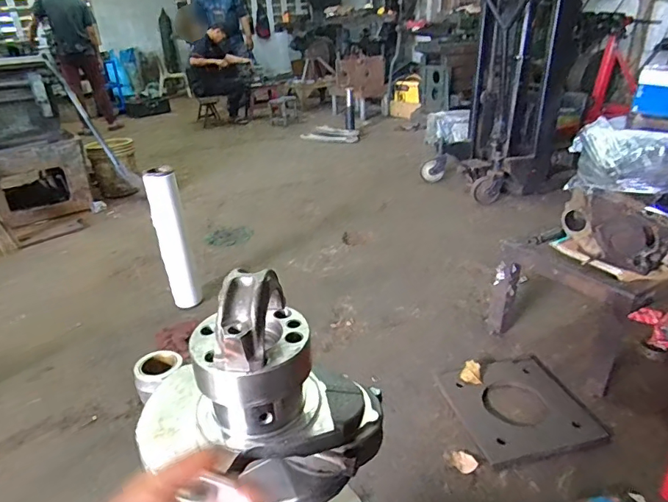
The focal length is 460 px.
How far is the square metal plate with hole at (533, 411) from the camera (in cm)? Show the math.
Edge pixels: (437, 376), (609, 438)
Real span ≈ 47.5 cm
Span in the image = √((609 − 437)² + (438 − 376)²) = 183 px
Distance from the camera = focal length × real span ÷ span in the image = 460 × 47.5 ÷ 183 = 119.4 cm
